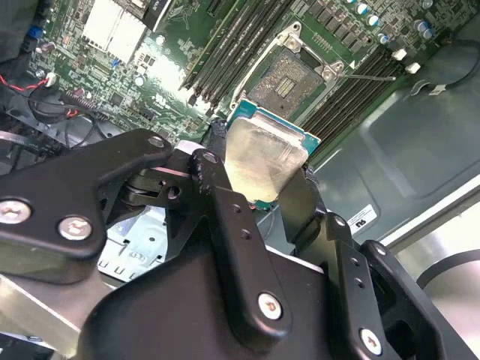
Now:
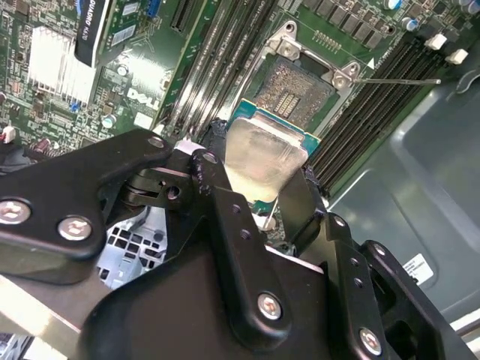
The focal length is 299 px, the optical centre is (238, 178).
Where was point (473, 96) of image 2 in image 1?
[420, 98]
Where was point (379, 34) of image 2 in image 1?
[360, 43]
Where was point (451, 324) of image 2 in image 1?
[382, 242]
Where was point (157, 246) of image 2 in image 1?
hidden
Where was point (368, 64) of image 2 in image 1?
[350, 65]
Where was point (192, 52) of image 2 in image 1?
[221, 33]
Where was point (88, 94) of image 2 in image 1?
[128, 54]
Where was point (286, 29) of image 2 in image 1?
[293, 28]
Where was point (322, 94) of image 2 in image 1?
[313, 83]
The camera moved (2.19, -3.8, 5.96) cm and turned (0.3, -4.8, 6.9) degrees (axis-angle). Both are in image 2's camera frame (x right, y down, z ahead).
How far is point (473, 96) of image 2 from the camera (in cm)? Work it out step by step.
In image 1: (420, 98)
Lens distortion: small
Without the rotation = (420, 98) rotated by (-0.3, 4.8, -6.9) degrees = (444, 71)
Parallax in x = 444 - 473 = -29 px
Pixels from centre = 444 - 238 = 206 px
Depth = (focal length * move right - pixels from centre * move ahead) / parallax = (299 * 2.19 - 206 * 5.96) / (-29) = (654.81 - 1227.76) / (-29) = -572.95 / (-29) = 19.8 cm
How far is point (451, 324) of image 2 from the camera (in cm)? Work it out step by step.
In image 1: (382, 242)
Lens distortion: small
Without the rotation = (382, 242) rotated by (-0.3, 4.8, -6.9) degrees = (422, 226)
Parallax in y = 226 - 324 = -98 px
Pixels from centre = 226 - 178 = 48 px
Depth = (focal length * move down - pixels from centre * move ahead) / parallax = (299 * (-3.8) - 48 * 5.96) / (-98) = (-1136.2 - 286.08) / (-98) = -1422.28 / (-98) = 14.5 cm
